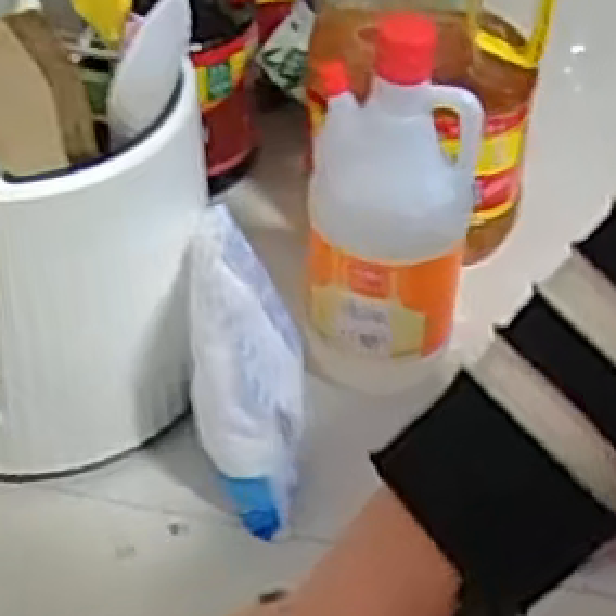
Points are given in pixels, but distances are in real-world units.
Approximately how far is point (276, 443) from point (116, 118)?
0.597ft

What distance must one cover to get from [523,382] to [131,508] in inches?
12.39

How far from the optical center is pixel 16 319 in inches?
24.19

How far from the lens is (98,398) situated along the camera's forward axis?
0.665 metres

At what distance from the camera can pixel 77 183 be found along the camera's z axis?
0.568 metres

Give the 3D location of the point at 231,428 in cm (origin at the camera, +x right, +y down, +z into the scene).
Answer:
(-3.7, 5.8, 62.3)

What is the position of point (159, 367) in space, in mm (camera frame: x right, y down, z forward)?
(-78, 31, 672)

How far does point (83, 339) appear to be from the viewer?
0.640m

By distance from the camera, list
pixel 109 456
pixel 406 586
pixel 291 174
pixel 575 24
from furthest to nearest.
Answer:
pixel 575 24, pixel 291 174, pixel 109 456, pixel 406 586

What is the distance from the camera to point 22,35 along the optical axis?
1.616 ft

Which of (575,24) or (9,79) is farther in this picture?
(575,24)

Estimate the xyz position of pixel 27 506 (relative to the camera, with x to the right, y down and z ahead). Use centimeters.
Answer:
(-14.5, 10.2, 67.2)

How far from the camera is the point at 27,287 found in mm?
601

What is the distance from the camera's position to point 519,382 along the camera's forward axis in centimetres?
41.5

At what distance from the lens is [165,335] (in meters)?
0.663

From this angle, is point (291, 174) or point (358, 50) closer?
point (358, 50)

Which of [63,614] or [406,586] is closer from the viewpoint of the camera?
[406,586]

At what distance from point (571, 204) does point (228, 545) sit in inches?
26.97

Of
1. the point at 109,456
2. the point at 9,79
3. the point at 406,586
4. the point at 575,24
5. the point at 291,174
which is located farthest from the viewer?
the point at 575,24

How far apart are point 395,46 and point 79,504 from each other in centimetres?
29.0

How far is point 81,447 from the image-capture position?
2.214 feet

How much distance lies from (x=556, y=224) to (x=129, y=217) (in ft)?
2.335

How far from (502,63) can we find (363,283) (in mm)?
166
